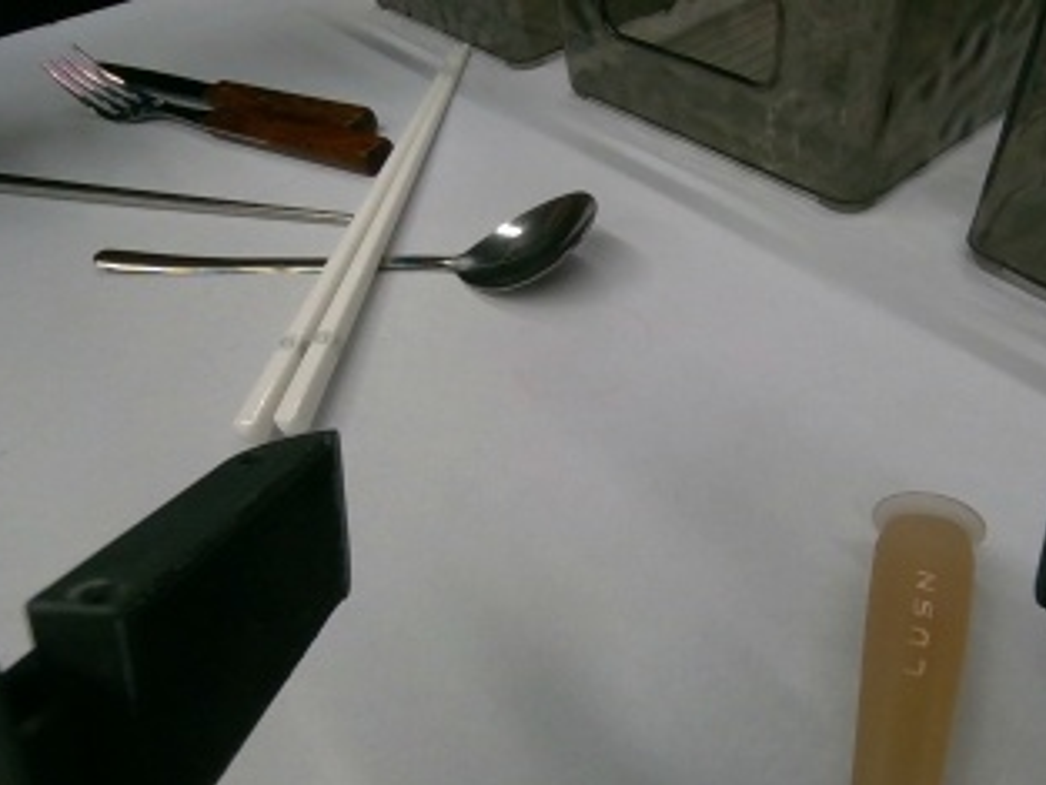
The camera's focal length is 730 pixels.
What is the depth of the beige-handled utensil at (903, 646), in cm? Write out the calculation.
Real span: about 1.7 cm
Edges: (862, 643), (965, 652)
Span in pixels = sqrt((965 - 862)^2 + (652 - 643)^2) = 103 px
Depth = focal length * real span / span in pixels = 730 * 1.7 / 103 = 12.0 cm
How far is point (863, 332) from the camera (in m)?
0.193
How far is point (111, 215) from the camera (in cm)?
28.3
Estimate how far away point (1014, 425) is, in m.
0.168
